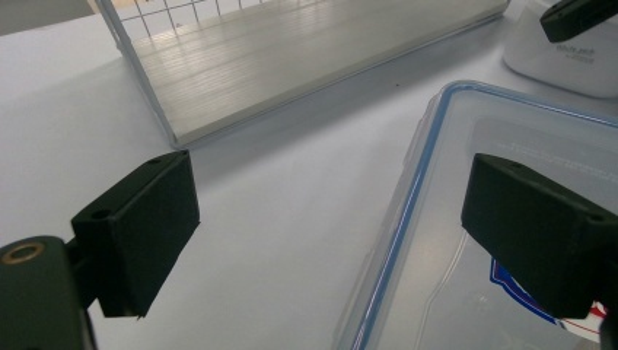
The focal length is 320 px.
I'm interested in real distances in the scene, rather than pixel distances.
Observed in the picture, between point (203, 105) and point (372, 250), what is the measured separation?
0.551ft

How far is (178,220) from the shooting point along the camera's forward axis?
8.8 cm

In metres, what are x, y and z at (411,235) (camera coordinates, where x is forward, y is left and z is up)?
(0.199, -0.065, -0.038)

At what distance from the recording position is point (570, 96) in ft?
0.933

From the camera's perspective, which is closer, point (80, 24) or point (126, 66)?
point (126, 66)

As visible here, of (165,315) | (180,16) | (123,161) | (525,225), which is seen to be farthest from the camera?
(180,16)

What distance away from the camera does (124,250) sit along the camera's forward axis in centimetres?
6.7

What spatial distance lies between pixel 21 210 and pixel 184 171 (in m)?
0.194

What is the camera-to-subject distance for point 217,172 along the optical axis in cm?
22.7

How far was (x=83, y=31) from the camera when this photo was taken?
34.3 cm

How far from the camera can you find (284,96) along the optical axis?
0.865ft

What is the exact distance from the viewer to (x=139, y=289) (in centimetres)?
7.1

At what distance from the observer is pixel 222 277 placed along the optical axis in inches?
7.14

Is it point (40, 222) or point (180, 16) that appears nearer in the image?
point (40, 222)

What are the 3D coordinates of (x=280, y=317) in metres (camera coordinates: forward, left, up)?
(0.169, 0.015, -0.076)

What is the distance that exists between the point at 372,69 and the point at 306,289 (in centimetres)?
21.8

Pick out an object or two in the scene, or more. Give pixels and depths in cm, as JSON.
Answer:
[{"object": "container", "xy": [445, 204], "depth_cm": 21.3}]

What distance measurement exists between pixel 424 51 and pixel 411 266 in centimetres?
23.4
